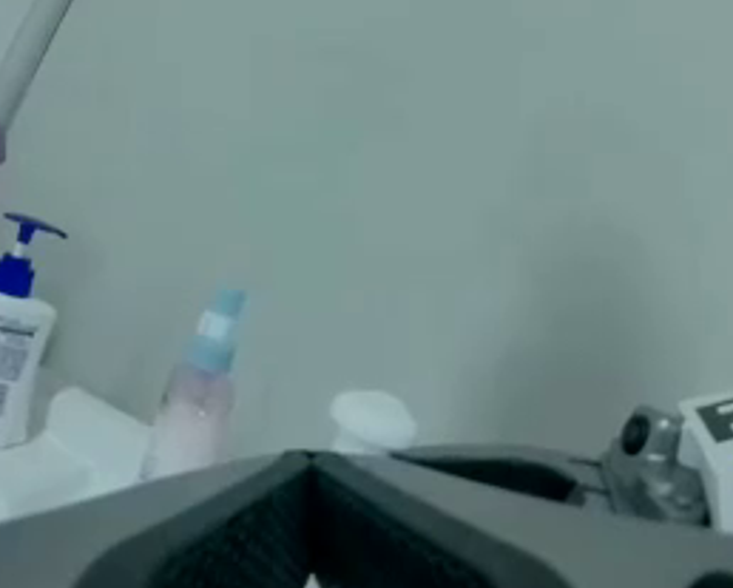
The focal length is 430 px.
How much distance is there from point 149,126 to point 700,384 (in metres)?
0.807

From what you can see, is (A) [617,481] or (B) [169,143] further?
(B) [169,143]

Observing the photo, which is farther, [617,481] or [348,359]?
[348,359]

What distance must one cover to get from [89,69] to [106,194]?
211 mm

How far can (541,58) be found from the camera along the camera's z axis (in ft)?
1.630

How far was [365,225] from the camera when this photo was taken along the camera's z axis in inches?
19.59

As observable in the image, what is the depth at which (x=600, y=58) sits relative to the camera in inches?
19.52

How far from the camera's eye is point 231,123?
50.0cm

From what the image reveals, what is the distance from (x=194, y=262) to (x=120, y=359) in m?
0.163

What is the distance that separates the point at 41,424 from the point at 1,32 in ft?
1.933

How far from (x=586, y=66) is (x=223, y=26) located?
50.0 centimetres

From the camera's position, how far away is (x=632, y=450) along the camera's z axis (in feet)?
0.573

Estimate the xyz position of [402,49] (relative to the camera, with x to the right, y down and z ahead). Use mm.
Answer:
(52, -313, 498)

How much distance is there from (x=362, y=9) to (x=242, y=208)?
31.5 centimetres

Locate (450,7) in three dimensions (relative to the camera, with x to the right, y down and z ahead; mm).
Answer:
(121, -380, 498)

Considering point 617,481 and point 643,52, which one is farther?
point 643,52

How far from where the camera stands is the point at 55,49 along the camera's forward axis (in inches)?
19.93

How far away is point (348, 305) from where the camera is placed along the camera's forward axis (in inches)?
19.58

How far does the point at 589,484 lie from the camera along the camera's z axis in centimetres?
17.7

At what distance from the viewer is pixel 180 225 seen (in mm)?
499

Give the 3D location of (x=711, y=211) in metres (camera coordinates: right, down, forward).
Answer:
(0.465, -0.098, 0.494)
